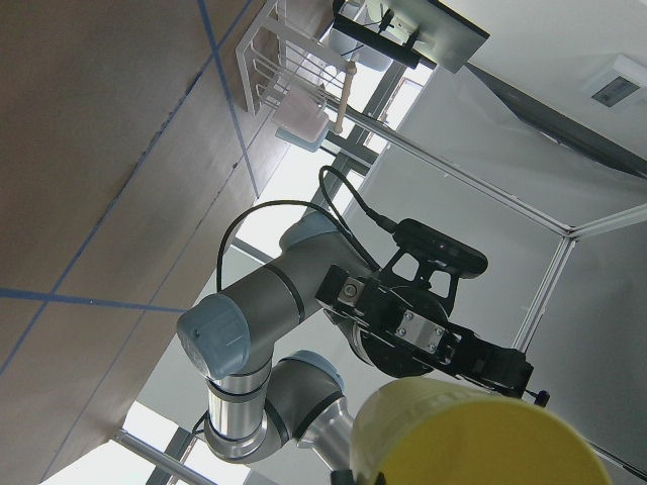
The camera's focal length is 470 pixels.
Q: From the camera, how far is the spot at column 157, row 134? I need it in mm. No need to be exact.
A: 633 mm.
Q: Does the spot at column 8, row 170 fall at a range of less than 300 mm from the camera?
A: Nope.
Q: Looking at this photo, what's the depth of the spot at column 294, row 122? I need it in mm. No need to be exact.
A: 804 mm.
